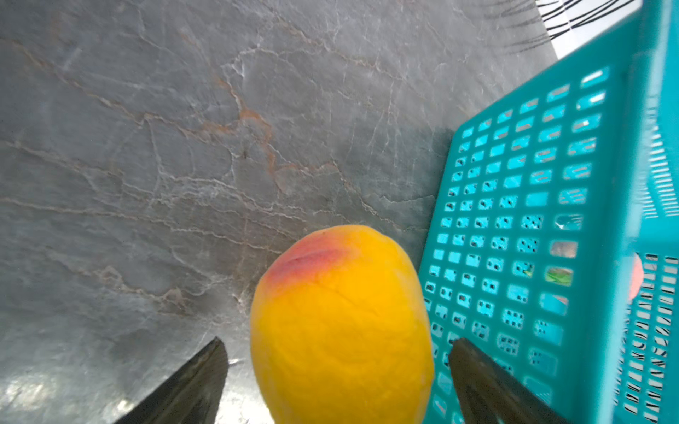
The depth at pixel column 427, row 155 is 18.0 cm.
The depth at pixel column 577, row 171 is 9.3 cm.
The depth at pixel column 196, row 217 is 10.6 cm.
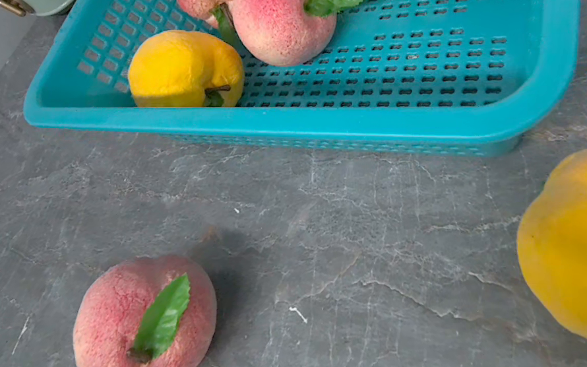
The depth at pixel column 436, row 23 is 29.4 cm.
The depth at pixel column 398, row 211 is 27.2 cm.
The depth at pixel column 158, row 193 is 40.4 cm.
